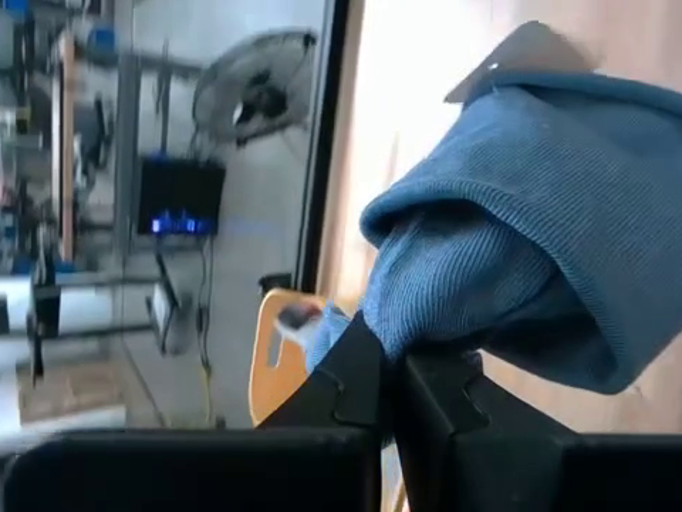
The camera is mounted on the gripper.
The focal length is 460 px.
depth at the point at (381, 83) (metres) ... 0.41
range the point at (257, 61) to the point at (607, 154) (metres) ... 2.04
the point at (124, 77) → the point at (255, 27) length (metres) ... 0.99
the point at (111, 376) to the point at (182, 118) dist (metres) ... 2.94
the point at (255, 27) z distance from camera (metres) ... 2.52
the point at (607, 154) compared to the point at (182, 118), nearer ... point at (607, 154)
